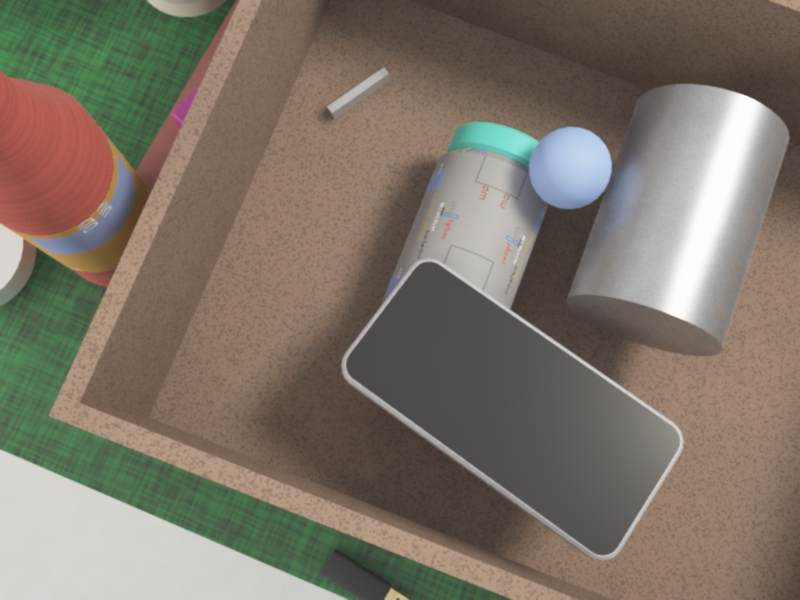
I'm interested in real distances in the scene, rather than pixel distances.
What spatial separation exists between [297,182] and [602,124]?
0.594 ft

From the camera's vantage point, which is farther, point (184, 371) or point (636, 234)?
point (184, 371)

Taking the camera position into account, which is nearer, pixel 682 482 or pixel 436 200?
pixel 436 200

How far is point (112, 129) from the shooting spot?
512 mm

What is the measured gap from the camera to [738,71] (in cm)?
47.2

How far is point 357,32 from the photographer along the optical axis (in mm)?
525

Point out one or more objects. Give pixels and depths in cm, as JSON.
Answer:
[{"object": "ball", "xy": [570, 168], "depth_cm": 41.9}]

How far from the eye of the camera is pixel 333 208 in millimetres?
505

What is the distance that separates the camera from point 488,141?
0.452 meters

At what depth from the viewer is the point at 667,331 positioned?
1.396 ft

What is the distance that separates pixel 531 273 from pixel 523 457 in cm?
13.2

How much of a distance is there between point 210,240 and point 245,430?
10.4 centimetres

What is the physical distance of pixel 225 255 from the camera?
498 mm

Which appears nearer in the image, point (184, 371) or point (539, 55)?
point (184, 371)

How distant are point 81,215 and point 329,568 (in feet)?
0.722

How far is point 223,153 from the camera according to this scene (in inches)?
16.98

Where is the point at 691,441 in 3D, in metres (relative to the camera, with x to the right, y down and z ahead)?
(0.160, 0.078, 0.488)

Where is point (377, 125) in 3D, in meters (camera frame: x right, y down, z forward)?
(-0.013, -0.101, 0.514)
